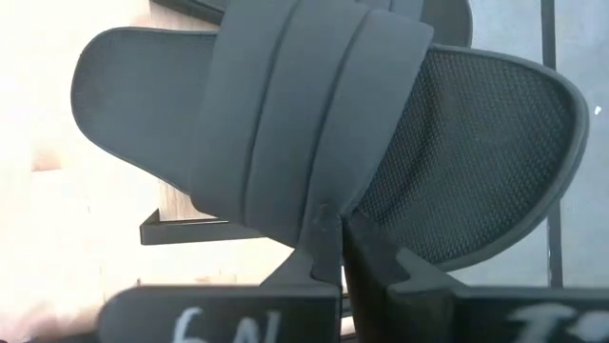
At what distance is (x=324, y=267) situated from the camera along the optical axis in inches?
2.49

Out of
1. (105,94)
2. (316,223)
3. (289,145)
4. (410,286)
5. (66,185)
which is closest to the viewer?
(410,286)

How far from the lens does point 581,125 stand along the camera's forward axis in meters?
0.100

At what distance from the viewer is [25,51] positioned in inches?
11.75

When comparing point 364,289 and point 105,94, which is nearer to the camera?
point 364,289

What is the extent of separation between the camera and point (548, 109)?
10.5cm

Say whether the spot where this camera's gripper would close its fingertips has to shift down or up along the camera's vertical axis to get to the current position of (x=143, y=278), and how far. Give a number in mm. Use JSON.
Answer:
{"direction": "down", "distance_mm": 100}

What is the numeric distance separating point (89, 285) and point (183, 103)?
29.2 cm

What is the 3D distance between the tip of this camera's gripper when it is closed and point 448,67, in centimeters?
7.1

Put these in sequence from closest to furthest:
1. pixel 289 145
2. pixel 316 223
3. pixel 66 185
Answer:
pixel 316 223, pixel 289 145, pixel 66 185

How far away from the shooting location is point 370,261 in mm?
67

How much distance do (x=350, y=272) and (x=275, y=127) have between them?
0.059 m

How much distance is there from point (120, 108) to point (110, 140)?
0.057 feet

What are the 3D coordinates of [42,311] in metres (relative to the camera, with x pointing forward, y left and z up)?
(0.319, 0.271, -0.145)

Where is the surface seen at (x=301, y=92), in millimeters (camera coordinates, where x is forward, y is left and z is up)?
(110, 1, 28)

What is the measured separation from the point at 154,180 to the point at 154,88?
8.19 inches

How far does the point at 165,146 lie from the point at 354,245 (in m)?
0.112

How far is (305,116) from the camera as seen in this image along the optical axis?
109 mm

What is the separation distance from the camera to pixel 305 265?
0.064 m

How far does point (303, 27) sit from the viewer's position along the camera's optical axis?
110 mm

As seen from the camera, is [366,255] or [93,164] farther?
[93,164]

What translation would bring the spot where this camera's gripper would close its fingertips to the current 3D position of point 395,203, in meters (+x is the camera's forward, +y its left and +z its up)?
(0.006, -0.024, 0.006)

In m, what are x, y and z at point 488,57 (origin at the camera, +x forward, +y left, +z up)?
(0.109, -0.065, 0.040)

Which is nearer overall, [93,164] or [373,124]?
[373,124]

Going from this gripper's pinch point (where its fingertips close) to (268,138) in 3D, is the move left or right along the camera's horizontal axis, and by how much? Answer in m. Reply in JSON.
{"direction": "left", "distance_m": 0.023}

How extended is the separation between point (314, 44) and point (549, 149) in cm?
8.7

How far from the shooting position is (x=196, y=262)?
1.148ft
